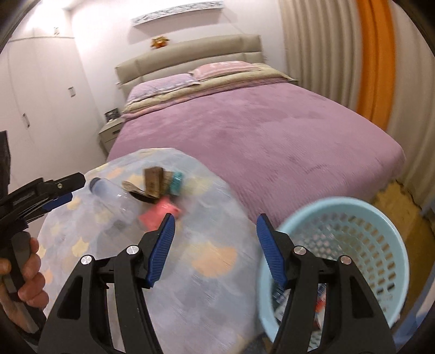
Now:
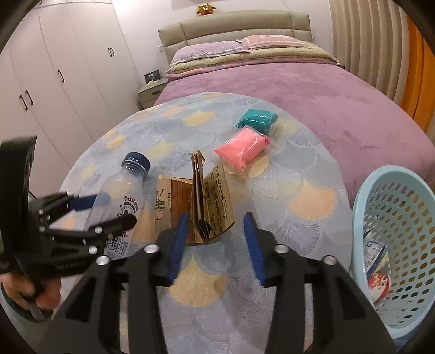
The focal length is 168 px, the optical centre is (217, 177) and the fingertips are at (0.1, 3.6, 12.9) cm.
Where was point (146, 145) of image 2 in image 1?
[95, 209]
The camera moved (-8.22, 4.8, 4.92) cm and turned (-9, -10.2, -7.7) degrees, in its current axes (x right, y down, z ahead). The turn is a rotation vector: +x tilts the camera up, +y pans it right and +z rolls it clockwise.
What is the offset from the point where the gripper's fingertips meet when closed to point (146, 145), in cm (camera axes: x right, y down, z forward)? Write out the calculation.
Match in image 1: (95, 209)
Lens distortion: too large to triangulate
Estimated depth ~ 28.7 cm
Right of the camera ~ -13.2 cm
Down from the camera ~ -6.0 cm
From the fingertips = (right, down, depth) - fingertips = (-13.2, -6.0, 28.7) - (0.1, 3.6, 12.9) = (-13.3, -9.6, 15.8) cm
Would closing now pinch that exact spot? no
